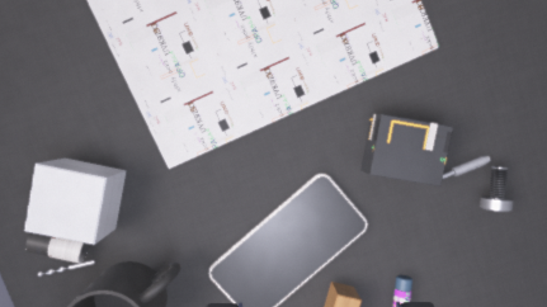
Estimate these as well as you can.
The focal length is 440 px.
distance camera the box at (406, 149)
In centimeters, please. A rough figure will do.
around 41 centimeters
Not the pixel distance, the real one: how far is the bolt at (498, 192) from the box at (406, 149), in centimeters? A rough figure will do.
around 11 centimeters
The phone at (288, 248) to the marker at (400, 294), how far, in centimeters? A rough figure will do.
around 13 centimeters
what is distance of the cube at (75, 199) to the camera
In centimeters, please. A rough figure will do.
around 39 centimeters
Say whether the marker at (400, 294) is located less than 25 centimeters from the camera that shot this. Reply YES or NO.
NO
